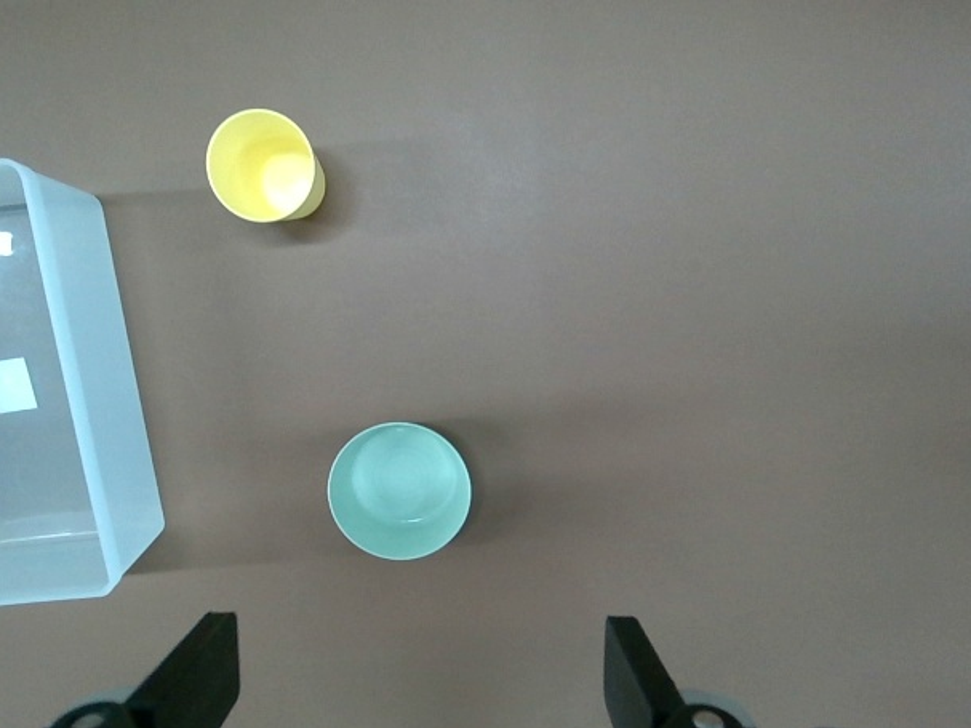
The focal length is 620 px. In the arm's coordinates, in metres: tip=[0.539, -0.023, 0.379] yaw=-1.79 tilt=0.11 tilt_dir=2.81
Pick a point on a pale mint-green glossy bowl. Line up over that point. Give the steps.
Pale mint-green glossy bowl: pixel (400, 492)
Spot straight below the gripper: (457, 373)
Gap right in the image ≈ -0.055 m
Gap up in the image ≈ -0.108 m
Image right, in the arm's axes = (cos(yaw), sin(yaw)) = (cos(-1.79), sin(-1.79)) = (-0.217, -0.976)
Image up, in the arm's axes = (-sin(yaw), cos(yaw)) = (0.976, -0.217)
Move = gap right × image right + gap up × image up = -0.055 × (-0.217, -0.976) + (-0.108) × (0.976, -0.217) = (-0.093, 0.077) m
Target = tip + move = (0.539, -0.023) + (-0.093, 0.077) = (0.446, 0.054) m
Distance to move = √((-0.093)² + 0.077²) = 0.121 m
Already lined up (within 0.02 m)? 0.121 ≥ 0.02, so no
